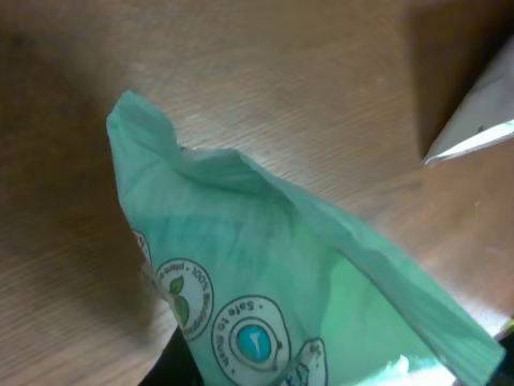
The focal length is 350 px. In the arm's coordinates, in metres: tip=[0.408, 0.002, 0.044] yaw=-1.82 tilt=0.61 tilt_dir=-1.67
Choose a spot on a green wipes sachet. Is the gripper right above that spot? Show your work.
Green wipes sachet: pixel (307, 307)
Where the gripper would land: (160, 243)
Offset right in the image: about 0.003 m
Offset up in the image: about 0.017 m (as if seen from straight overhead; perspective puts the point's pixel below the landing spot)
Image right, in the arm's axes = (cos(yaw), sin(yaw)) = (cos(-1.82), sin(-1.82)) = (-0.247, -0.969)
Image up, in the arm's axes = (-sin(yaw), cos(yaw)) = (0.969, -0.247)
Move = offset right * image right + offset up * image up = 0.003 * (-0.247, -0.969) + 0.017 * (0.969, -0.247) = (0.016, -0.007) m
New position = tip + move = (0.408, 0.002) + (0.016, -0.007) = (0.424, -0.005) m
Distance to move = sqrt(0.016^2 + (-0.007)^2) = 0.017 m
Lined up (within 0.02 m)? 0.017 < 0.02, so yes
